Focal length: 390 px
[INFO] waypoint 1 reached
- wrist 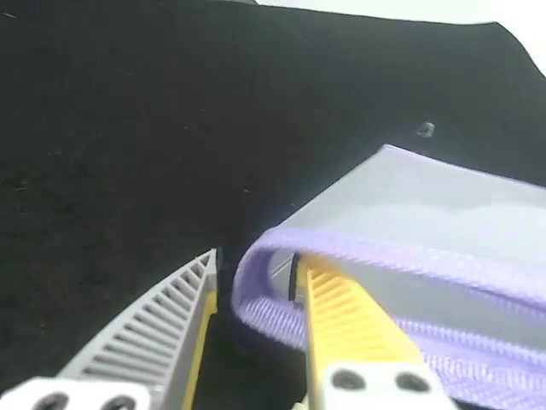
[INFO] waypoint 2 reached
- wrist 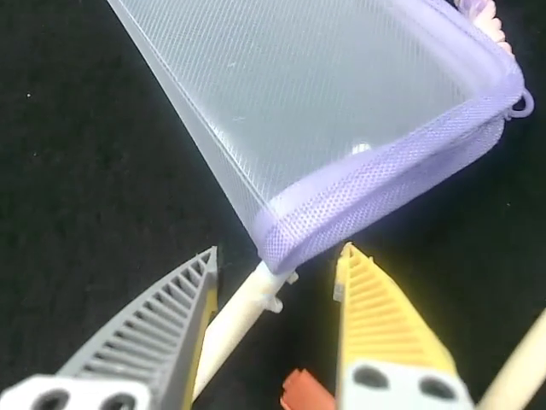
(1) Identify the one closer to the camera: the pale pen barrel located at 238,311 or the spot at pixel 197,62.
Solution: pale pen barrel located at 238,311
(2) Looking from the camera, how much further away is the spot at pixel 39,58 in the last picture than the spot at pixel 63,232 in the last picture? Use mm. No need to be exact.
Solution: 43
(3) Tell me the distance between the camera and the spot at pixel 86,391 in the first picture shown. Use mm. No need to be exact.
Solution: 70
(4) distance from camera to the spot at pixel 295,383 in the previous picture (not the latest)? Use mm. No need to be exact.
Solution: 187
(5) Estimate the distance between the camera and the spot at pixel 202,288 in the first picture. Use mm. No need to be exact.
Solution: 113
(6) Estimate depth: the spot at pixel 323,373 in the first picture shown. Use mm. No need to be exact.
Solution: 80
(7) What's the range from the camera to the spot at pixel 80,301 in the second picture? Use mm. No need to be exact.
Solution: 166
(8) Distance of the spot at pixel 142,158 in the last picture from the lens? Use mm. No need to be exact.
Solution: 190
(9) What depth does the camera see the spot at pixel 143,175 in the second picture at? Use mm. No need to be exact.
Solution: 187
